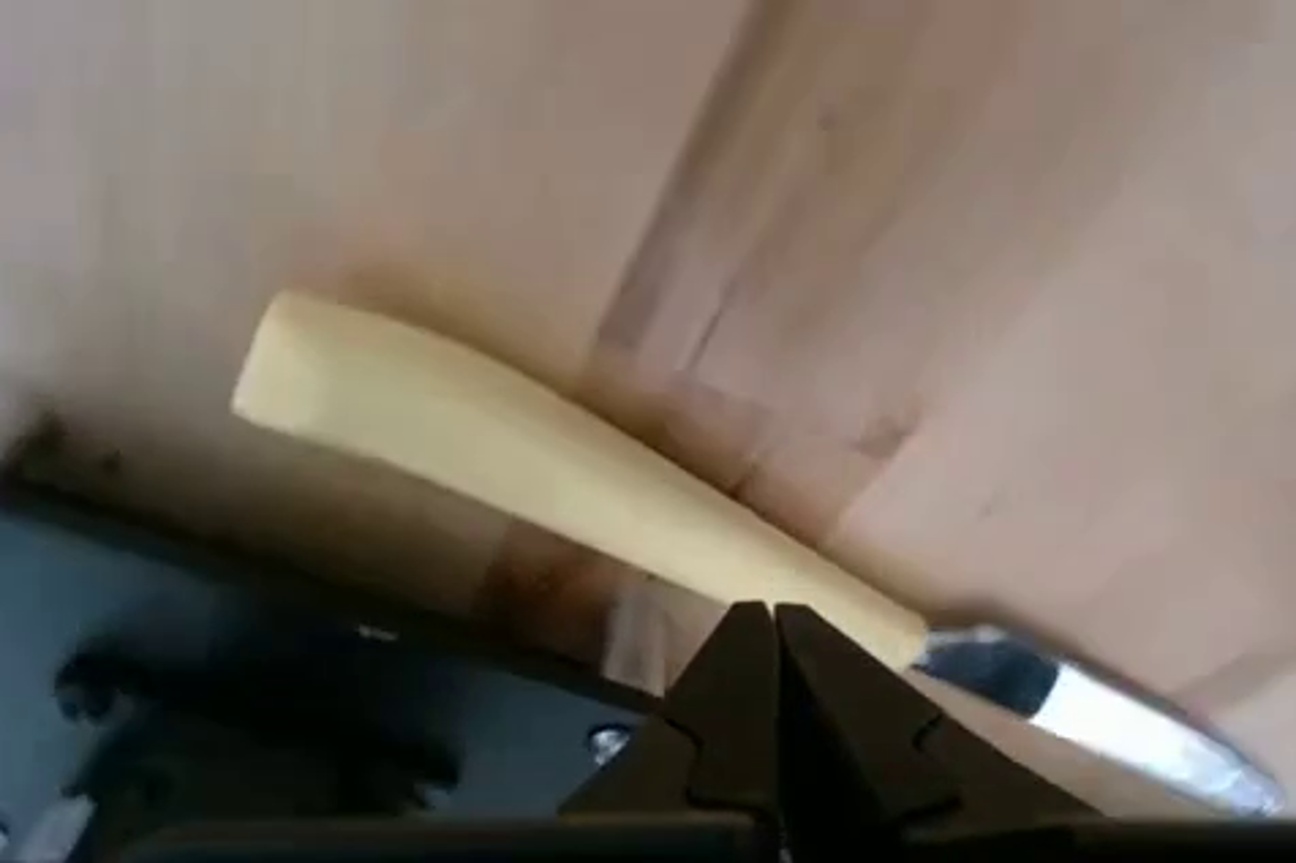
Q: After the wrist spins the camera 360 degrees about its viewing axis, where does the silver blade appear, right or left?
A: right
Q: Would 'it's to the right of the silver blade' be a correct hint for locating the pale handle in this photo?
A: no
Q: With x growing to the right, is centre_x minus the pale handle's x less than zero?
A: no
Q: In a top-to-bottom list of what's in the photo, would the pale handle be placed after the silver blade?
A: no
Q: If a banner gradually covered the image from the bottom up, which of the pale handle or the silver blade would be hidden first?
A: the silver blade
